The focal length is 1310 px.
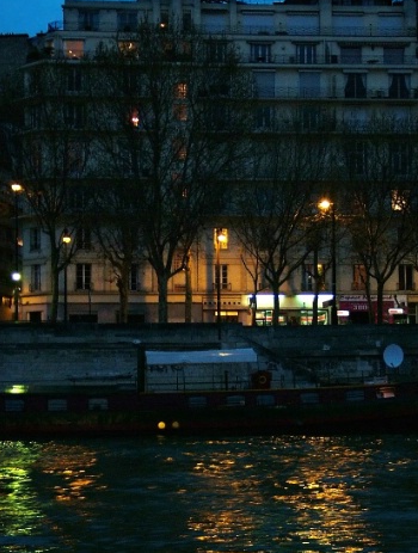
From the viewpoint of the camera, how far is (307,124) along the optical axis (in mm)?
64654

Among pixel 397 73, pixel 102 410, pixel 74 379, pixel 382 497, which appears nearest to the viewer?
pixel 382 497

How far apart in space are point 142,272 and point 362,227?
1263 cm

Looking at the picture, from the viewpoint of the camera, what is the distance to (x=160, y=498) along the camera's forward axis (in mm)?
22960

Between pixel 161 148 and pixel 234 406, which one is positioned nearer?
pixel 234 406

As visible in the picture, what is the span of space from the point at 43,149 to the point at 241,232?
10.6 m

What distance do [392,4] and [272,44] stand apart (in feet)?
29.3

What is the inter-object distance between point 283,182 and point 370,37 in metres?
14.4

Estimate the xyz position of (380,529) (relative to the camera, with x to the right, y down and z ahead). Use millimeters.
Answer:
(2537, 3747, 19350)

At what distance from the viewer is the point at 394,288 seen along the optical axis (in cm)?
6662

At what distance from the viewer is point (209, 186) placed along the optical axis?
54.1 meters

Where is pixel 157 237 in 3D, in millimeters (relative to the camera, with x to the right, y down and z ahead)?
(-2093, -1587, 52918)

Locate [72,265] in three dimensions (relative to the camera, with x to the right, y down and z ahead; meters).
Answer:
(-6.80, -0.53, 65.28)

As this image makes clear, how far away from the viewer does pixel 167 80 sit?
5423cm

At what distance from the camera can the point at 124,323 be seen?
54.3 m

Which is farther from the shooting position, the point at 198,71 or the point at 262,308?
the point at 262,308

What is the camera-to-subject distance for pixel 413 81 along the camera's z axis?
68514 mm

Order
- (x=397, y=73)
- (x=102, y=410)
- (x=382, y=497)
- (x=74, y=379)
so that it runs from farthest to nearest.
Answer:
(x=397, y=73)
(x=74, y=379)
(x=102, y=410)
(x=382, y=497)

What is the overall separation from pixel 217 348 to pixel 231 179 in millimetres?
11681

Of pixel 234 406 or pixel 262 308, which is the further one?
pixel 262 308

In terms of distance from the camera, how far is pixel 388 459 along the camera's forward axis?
29219 millimetres

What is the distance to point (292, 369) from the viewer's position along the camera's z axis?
157ft

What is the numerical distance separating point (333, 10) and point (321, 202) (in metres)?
20.4
